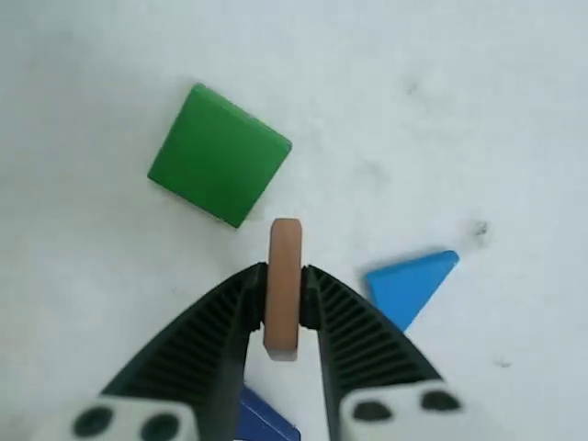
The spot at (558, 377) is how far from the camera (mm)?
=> 182 mm.
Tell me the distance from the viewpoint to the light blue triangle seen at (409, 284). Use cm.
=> 15.7 cm.
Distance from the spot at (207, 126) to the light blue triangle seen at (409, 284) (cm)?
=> 9.3 cm.
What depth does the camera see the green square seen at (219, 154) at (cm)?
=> 13.4 cm.
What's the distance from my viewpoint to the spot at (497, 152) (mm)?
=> 140 mm.
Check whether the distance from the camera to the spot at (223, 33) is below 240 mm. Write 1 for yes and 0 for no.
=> 1
